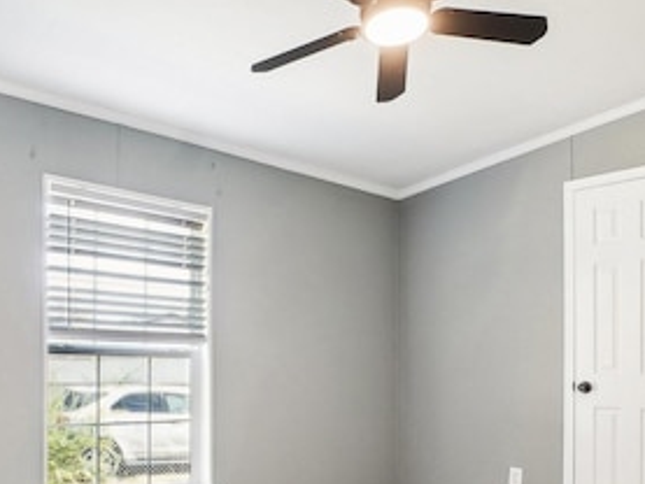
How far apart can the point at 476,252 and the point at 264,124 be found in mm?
1763

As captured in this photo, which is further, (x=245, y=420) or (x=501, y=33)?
(x=245, y=420)

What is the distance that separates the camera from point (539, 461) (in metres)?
4.23

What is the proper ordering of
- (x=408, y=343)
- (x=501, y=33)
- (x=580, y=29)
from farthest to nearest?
1. (x=408, y=343)
2. (x=580, y=29)
3. (x=501, y=33)

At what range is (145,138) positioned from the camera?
12.7 feet

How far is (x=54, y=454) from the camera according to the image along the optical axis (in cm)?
326

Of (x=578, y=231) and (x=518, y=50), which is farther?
(x=578, y=231)

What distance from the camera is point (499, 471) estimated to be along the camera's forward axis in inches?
173

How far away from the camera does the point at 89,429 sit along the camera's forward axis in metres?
3.41

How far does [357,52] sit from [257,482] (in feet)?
8.29

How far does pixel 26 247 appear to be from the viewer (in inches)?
129

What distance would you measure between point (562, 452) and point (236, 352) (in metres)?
2.10

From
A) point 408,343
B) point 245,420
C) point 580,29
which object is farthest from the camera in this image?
point 408,343

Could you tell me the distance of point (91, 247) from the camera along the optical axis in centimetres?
356

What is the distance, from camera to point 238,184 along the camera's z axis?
4.31 meters

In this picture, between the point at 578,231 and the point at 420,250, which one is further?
the point at 420,250

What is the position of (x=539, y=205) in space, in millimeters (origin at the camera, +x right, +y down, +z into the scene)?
(1374, -200, 4515)

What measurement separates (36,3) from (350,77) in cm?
146

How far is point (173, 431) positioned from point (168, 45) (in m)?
2.06

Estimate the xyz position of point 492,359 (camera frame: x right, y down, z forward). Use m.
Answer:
(1.14, 0.81, 4.58)

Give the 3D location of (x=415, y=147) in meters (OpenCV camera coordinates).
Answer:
(0.59, -0.57, 4.53)

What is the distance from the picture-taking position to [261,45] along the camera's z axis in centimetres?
314

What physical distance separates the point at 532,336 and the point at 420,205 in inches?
52.8
